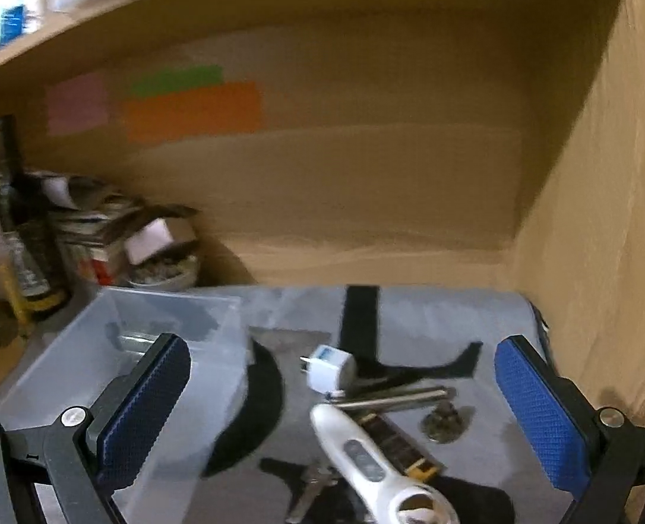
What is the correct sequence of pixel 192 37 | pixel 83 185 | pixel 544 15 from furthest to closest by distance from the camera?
pixel 83 185, pixel 192 37, pixel 544 15

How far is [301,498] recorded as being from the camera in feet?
0.722

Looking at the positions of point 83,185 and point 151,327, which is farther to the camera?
point 83,185

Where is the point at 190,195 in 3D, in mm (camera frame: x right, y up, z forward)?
(-181, 89, 474)

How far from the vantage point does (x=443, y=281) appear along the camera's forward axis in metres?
0.472

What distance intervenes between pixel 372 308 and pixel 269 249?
0.544ft

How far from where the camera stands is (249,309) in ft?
1.396

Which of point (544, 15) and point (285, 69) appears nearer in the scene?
point (544, 15)

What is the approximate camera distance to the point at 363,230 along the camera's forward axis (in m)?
0.460

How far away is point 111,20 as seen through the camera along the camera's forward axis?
0.206 meters

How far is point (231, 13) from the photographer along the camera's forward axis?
0.275 m

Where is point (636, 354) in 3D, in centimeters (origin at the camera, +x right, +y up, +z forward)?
(20.2, -6.5, 16.8)

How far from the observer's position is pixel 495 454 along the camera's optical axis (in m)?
0.230

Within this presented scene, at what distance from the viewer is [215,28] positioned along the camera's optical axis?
0.336 m

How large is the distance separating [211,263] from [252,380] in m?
0.233

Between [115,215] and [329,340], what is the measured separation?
1.007 ft

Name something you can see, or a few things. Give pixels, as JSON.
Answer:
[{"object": "clear bin", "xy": [197, 398]}]

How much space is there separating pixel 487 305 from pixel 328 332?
0.174 metres
